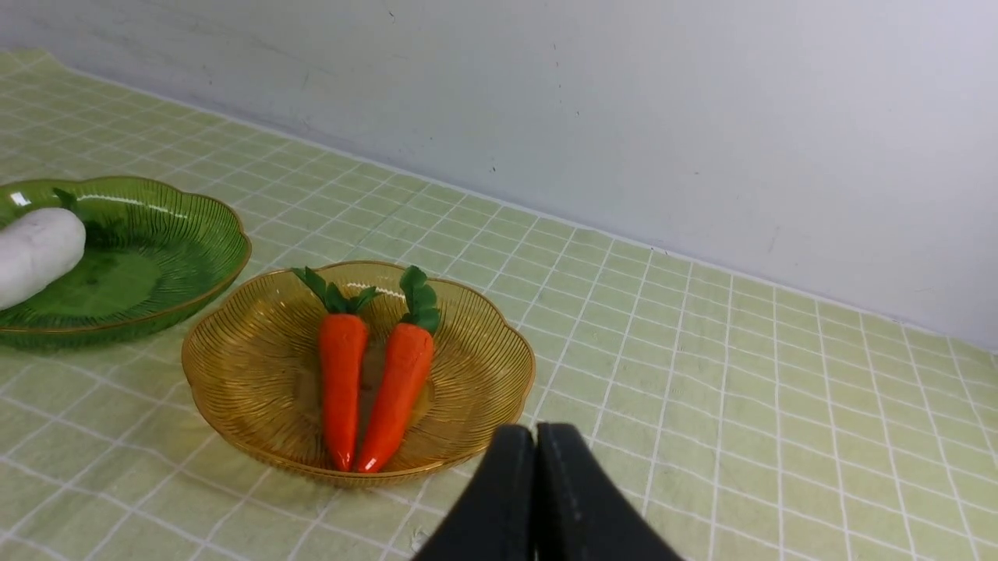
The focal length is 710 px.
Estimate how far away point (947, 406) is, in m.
0.693
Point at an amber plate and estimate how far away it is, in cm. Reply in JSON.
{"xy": [247, 355], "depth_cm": 54.1}
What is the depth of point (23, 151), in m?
0.774
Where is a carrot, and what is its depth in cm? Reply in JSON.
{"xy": [410, 340], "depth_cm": 54.9}
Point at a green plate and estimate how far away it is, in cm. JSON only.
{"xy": [157, 267], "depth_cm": 63.2}
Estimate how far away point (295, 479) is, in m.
0.464
